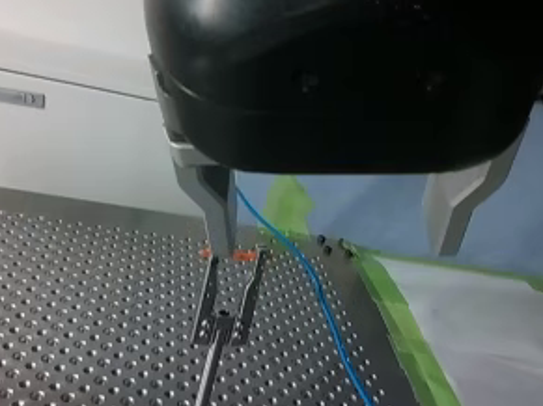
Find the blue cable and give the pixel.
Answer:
[329, 317]

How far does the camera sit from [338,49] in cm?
7.9

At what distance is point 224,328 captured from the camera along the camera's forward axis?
31.5 cm

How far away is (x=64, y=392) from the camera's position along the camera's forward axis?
1.310 ft

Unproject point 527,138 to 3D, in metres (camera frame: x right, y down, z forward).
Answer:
(0.503, -0.127, 1.110)

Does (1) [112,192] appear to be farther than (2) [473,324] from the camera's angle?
Yes

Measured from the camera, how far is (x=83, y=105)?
3.580 feet

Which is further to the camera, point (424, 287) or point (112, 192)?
point (112, 192)

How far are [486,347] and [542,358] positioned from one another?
0.085 m

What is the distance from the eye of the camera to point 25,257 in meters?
0.545

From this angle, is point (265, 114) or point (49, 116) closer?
point (265, 114)

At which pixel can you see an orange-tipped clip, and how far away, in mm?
(222, 326), 314 mm

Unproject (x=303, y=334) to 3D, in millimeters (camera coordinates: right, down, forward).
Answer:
(30, 125, 535)

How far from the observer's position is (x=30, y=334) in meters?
0.448

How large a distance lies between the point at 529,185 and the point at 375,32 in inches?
41.62

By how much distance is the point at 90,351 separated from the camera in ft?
1.465

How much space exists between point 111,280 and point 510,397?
39.8cm

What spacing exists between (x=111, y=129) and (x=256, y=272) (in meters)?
0.883

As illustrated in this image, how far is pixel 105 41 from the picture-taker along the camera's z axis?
125.9 cm
